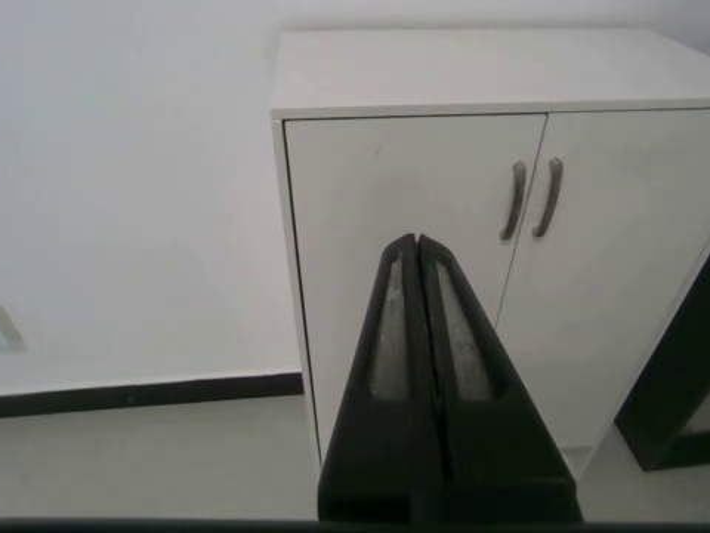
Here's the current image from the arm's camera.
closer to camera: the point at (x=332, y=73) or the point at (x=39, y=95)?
The point at (x=332, y=73)

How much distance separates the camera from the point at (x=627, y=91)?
39.5 centimetres

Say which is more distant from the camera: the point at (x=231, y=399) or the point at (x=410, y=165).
The point at (x=231, y=399)

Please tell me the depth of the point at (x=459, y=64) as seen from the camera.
45.0 centimetres

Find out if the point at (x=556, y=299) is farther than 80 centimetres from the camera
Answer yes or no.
No

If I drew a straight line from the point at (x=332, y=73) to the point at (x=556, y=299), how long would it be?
33.1 centimetres

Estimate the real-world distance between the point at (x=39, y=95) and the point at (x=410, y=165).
46.4 centimetres

